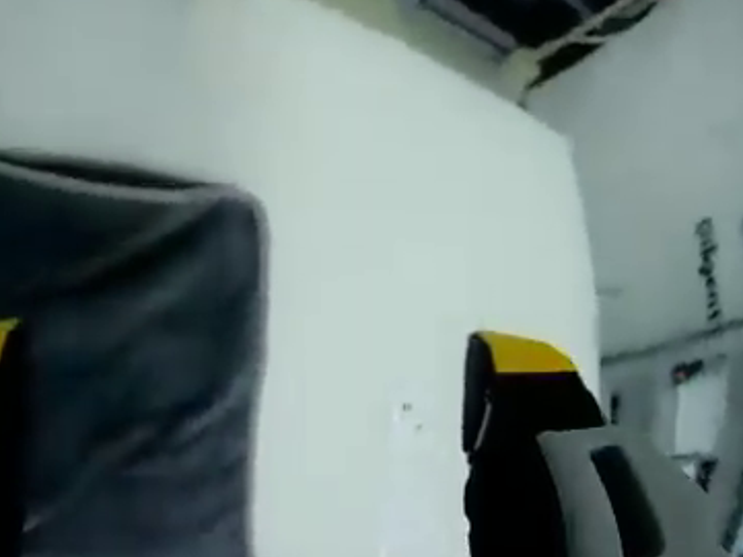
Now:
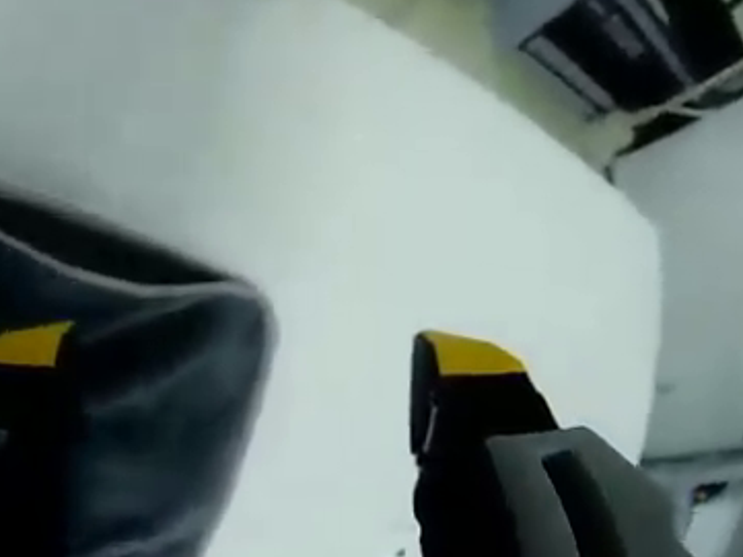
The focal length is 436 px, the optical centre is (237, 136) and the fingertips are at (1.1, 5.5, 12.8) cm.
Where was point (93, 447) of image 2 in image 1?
[146, 340]
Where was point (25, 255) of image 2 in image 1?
[66, 190]
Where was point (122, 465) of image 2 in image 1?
[175, 350]
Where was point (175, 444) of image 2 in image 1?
[211, 327]
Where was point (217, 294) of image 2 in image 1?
[219, 199]
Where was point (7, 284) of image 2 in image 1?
[49, 220]
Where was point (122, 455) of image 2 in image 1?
[173, 341]
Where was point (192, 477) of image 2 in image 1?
[231, 353]
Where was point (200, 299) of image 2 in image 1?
[209, 204]
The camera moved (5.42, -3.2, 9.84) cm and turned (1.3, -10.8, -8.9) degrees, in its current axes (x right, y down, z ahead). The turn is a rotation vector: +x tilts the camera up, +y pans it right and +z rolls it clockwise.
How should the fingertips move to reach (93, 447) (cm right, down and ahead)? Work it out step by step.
Match in image 1: (146, 340)
Lens distortion: too large to triangulate
Estimated depth ≈ 19.4 cm
Right of the camera ≈ -8.3 cm
Down from the camera ≈ 17.9 cm
From the fingertips = (right, down, depth) - fingertips = (-8.3, 17.9, 19.4) - (1.1, 5.5, 12.8) = (-9.4, 12.4, 6.6) cm
Between the fingers? no
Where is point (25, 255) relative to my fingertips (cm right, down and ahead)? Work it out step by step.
Match in image 1: (66, 190)
Lens distortion: too large to triangulate
Estimated depth ≈ 22.1 cm
Right of the camera ≈ -12.1 cm
Down from the camera ≈ 6.8 cm
From the fingertips = (right, down, depth) - fingertips = (-12.1, 6.8, 22.1) - (1.1, 5.5, 12.8) = (-13.2, 1.3, 9.3) cm
Between the fingers? no
